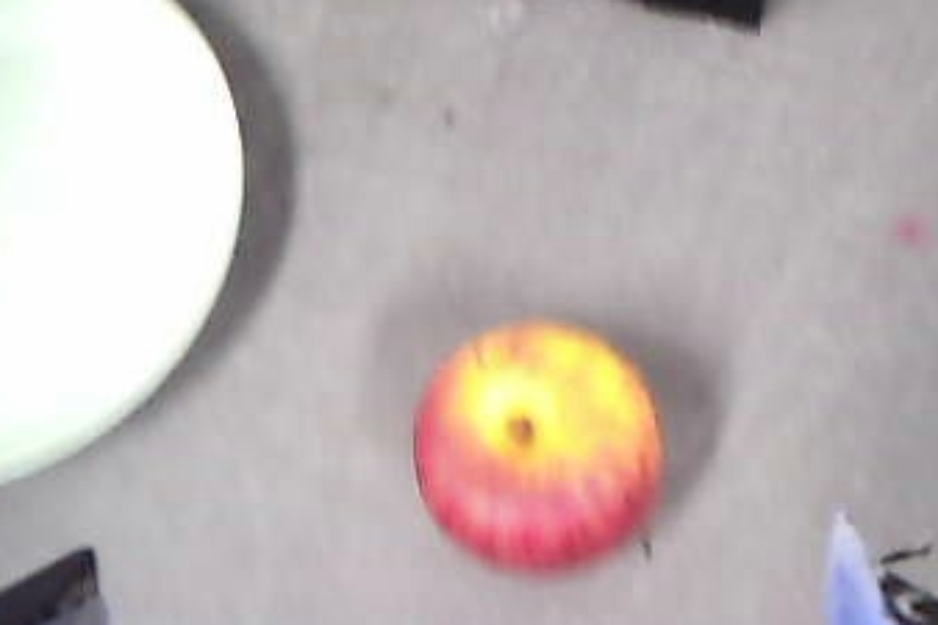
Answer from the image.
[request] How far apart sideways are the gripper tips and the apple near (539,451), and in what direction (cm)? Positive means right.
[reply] 1.8
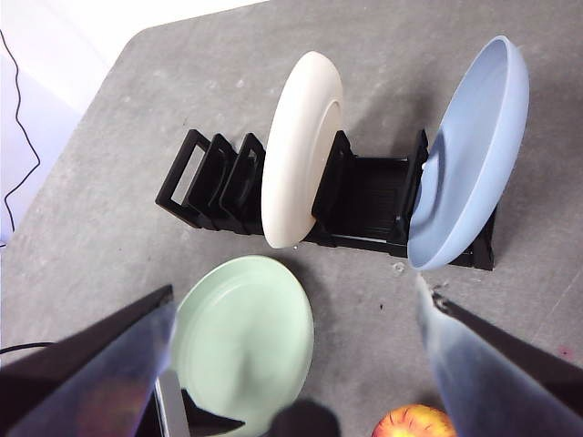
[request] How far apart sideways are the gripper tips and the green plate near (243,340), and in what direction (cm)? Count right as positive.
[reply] -6.2
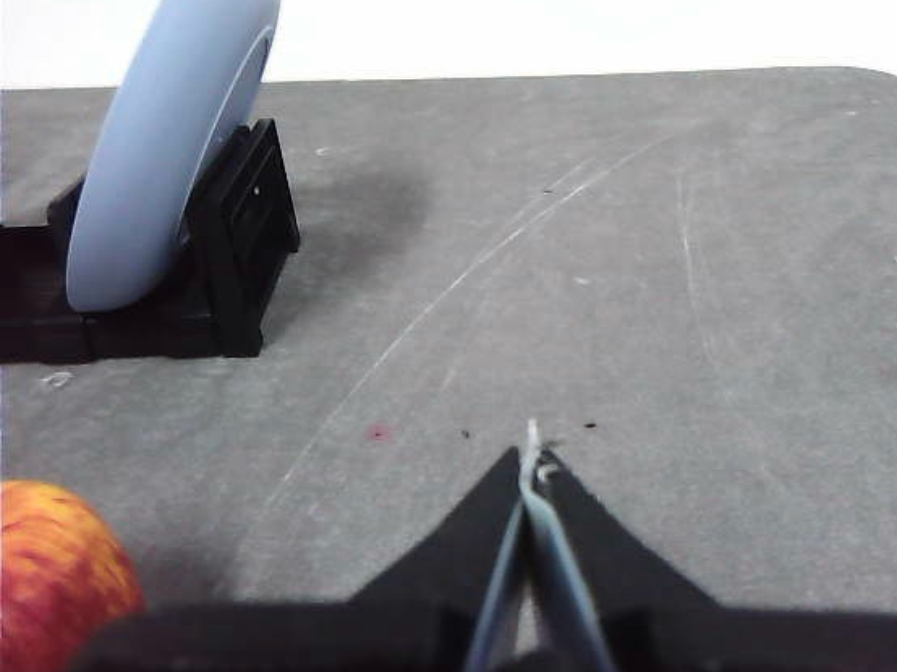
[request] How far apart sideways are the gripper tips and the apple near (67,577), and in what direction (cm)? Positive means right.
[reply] -11.7
